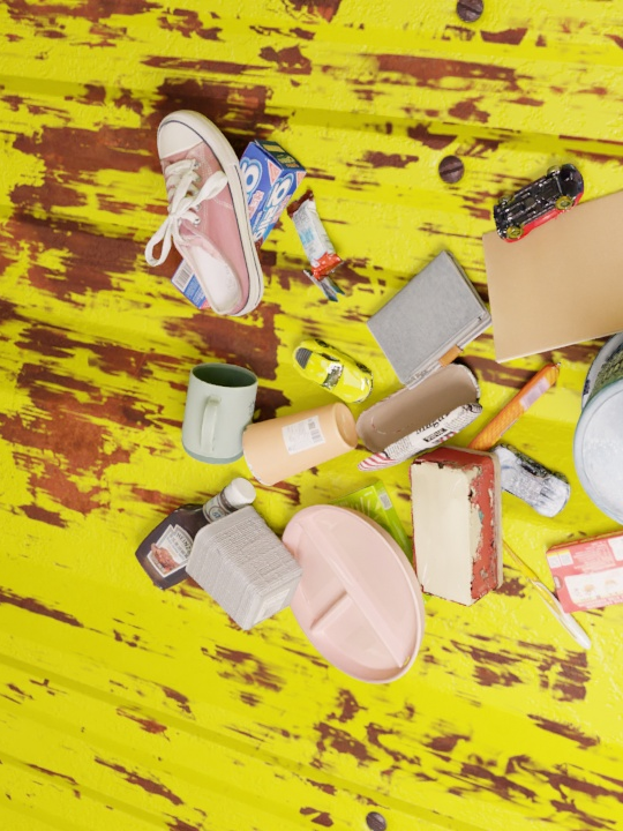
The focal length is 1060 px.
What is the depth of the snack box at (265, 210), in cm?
124.2
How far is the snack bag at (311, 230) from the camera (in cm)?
121.9
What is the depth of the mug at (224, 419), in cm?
127.9
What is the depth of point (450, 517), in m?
1.145
